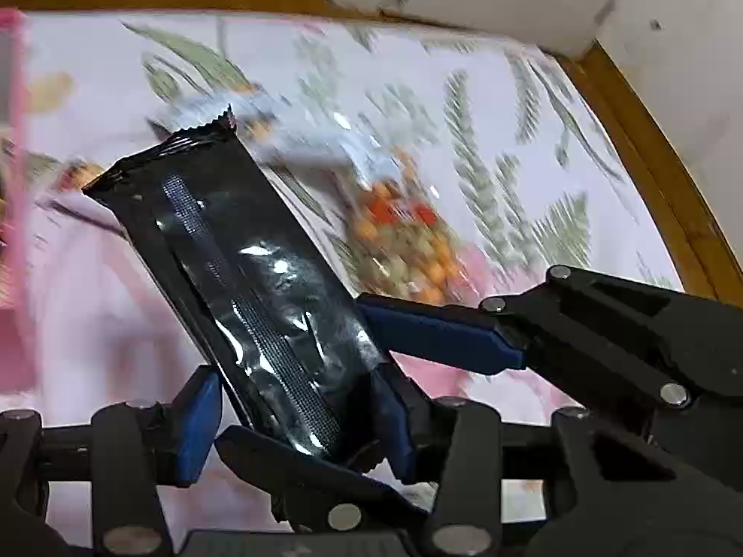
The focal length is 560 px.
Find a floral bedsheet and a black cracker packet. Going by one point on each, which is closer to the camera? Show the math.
Floral bedsheet: at (517, 164), depth ≈ 51.7 cm
Black cracker packet: at (254, 293), depth ≈ 16.0 cm
Depths: 16.0 < 51.7
Closer to the camera: black cracker packet
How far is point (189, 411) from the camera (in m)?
0.11
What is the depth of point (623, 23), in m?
1.54
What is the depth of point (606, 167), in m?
0.57
